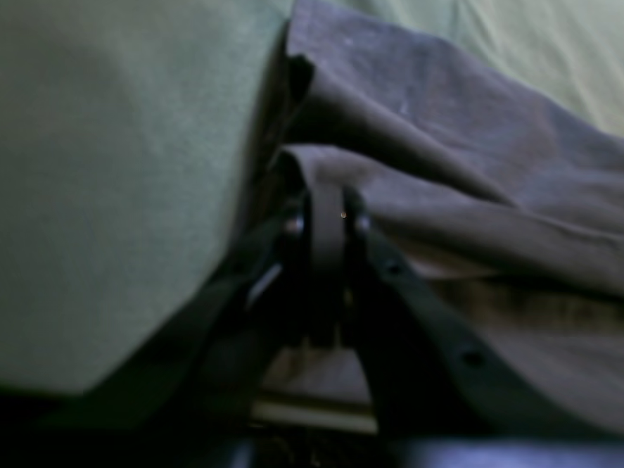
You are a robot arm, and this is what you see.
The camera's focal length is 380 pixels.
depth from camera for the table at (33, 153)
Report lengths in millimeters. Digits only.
139

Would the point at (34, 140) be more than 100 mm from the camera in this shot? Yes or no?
Yes.

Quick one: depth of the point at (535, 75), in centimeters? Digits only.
24.2

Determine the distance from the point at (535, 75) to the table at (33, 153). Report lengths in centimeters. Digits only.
27.4

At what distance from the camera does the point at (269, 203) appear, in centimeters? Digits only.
16.1

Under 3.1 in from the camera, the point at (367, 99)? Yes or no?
No.

